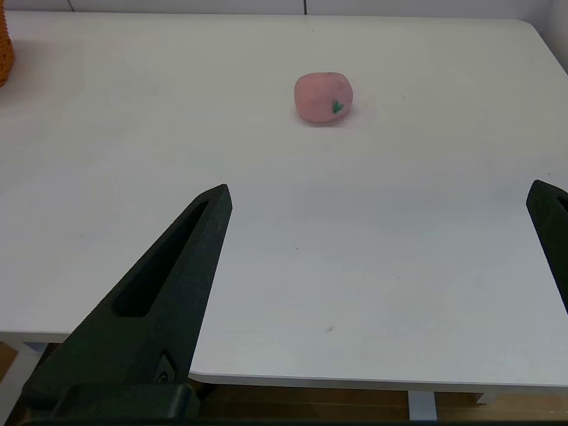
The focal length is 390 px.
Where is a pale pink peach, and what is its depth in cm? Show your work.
Position in the image: (321, 89)
Edges: (294, 97), (352, 97)
Span in the image = 352 − 294 = 58 px
True span ≈ 6.2 cm
Distance from the camera = focal length × true span / span in the image = 390 × 6.2 / 58 = 41.7 cm
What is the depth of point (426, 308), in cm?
27.3
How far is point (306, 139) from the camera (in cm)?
40.7
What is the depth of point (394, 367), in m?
0.245
